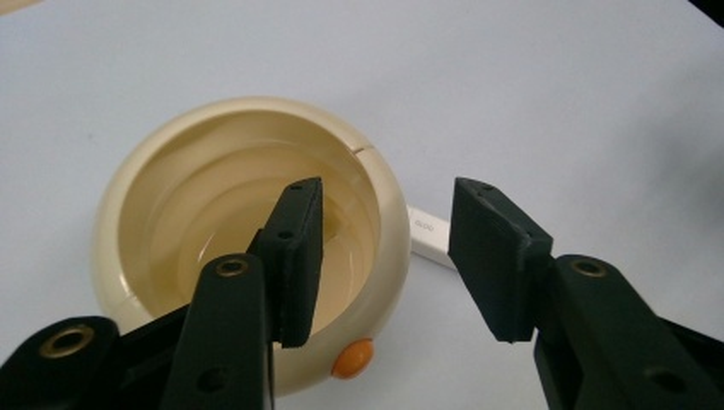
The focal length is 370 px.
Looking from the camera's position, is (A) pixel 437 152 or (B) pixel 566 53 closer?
(A) pixel 437 152

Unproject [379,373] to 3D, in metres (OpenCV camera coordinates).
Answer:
(0.010, 0.088, 0.193)

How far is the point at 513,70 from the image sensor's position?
281 millimetres

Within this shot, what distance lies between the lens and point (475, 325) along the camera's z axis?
20.9cm

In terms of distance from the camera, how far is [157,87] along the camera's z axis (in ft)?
0.763

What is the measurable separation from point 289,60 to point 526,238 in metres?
0.222

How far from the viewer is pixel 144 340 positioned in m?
0.063

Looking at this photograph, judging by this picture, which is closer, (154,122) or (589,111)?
(154,122)

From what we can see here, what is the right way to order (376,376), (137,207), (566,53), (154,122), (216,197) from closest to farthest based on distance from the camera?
(137,207) → (216,197) → (376,376) → (154,122) → (566,53)

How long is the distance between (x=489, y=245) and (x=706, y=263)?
0.843 ft

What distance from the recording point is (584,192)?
25.2 centimetres

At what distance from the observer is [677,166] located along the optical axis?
27.2 cm

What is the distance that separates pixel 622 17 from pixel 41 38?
446 millimetres

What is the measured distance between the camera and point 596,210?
0.248 m

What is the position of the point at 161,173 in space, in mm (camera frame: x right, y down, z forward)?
(-66, -10, 122)

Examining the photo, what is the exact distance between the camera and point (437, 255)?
20.5cm

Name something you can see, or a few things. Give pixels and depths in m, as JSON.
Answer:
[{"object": "short white stick", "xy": [427, 240], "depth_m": 0.201}, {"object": "orange knob", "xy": [354, 357], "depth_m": 0.108}]

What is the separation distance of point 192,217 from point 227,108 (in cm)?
4.6
